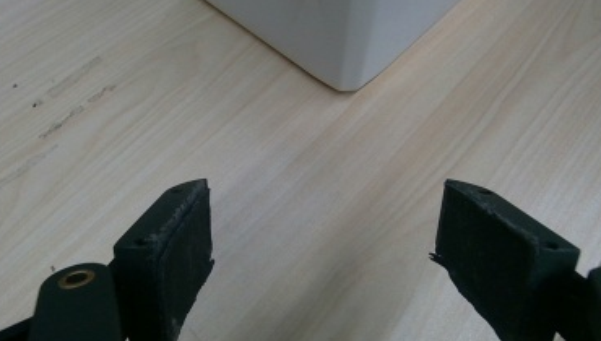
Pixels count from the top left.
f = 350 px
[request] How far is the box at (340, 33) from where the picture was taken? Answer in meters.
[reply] 0.166 m
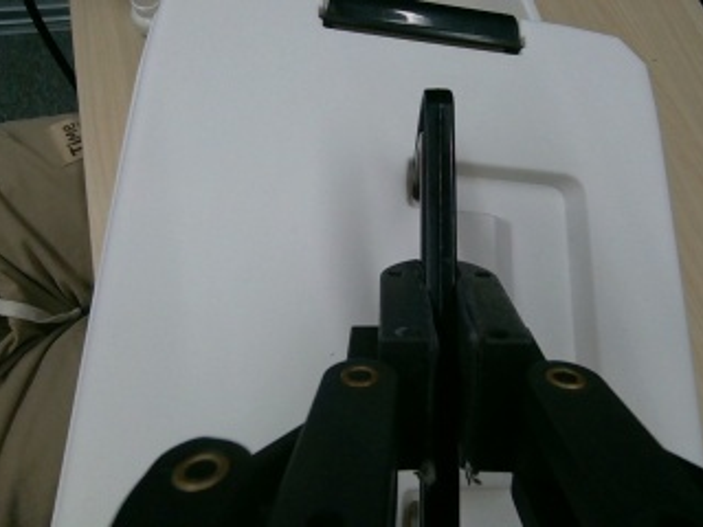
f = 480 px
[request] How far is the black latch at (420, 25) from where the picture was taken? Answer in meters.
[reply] 0.154 m
